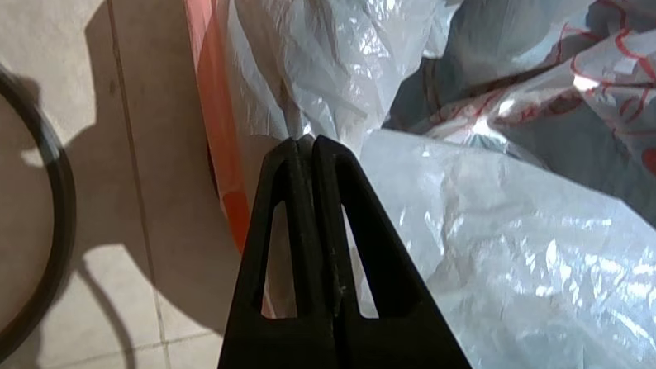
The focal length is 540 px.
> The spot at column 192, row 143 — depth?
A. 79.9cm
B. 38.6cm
B
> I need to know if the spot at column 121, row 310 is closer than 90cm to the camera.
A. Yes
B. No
A
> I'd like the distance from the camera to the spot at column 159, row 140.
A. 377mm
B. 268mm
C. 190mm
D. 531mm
A
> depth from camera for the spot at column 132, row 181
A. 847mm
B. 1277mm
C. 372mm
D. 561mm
C
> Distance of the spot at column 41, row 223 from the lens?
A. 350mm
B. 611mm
A
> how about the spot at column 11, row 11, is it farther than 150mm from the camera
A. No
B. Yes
B
